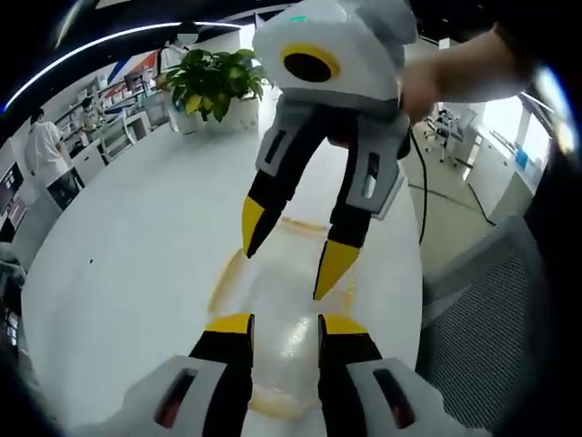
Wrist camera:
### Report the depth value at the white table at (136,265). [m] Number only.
0.250

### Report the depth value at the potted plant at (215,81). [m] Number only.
0.411

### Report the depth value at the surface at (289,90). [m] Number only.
0.097

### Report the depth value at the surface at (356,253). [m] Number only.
0.111

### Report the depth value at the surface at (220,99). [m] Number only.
0.451

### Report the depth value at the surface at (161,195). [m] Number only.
0.376

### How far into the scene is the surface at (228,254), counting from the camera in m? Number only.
0.268

